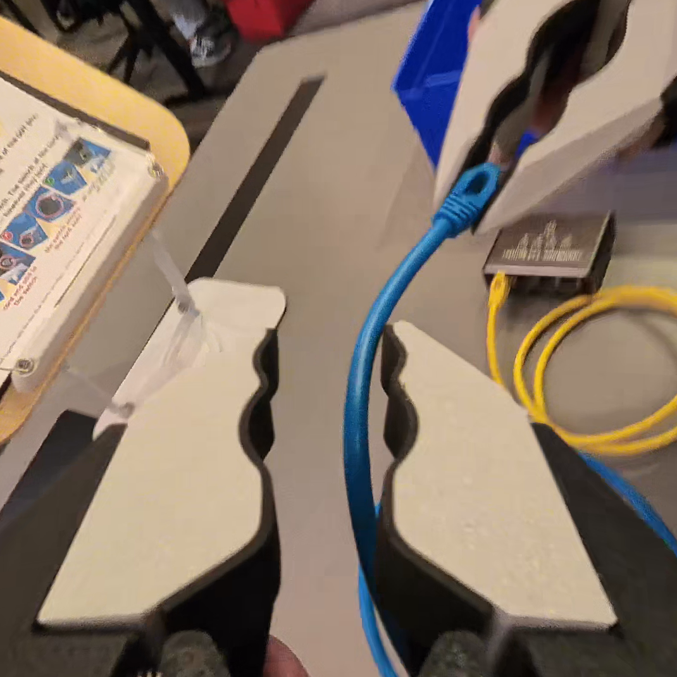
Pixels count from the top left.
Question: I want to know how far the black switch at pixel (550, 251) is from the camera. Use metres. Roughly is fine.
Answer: 0.40 m

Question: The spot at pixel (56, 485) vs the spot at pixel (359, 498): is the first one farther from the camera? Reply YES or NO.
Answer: NO

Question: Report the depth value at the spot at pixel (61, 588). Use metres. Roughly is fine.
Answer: 0.06 m

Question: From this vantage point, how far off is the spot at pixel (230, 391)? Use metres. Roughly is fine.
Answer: 0.10 m

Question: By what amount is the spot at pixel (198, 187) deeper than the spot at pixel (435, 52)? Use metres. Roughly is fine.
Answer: 0.21 m

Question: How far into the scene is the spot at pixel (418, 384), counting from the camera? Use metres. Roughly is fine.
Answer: 0.10 m

